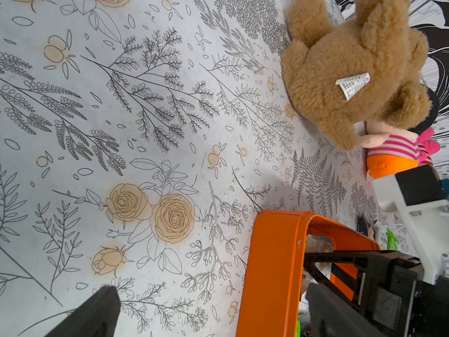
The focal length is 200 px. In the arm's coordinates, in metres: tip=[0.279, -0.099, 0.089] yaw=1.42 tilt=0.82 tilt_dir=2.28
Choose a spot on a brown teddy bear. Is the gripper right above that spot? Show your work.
Brown teddy bear: at (374, 45)
Going straight down, the gripper lands at: (150, 257)
Offset right in the picture ≈ 0.185 m
Offset up in the picture ≈ 0.184 m
Picture right, in the arm's axes = (cos(yaw), sin(yaw)) = (cos(1.42), sin(1.42)) = (0.150, 0.989)
Picture up, in the arm's axes = (-sin(yaw), cos(yaw)) = (-0.989, 0.150)
Move = offset right · picture right + offset up · picture up = 0.185 · (0.150, 0.989) + 0.184 · (-0.989, 0.150) = (-0.154, 0.211) m
Goal = tip + move = (0.279, -0.099) + (-0.154, 0.211) = (0.125, 0.112) m
Length of the move = √((-0.154)² + 0.211²) = 0.261 m
Lined up (within 0.02 m)? 0.261 ≥ 0.02, so no
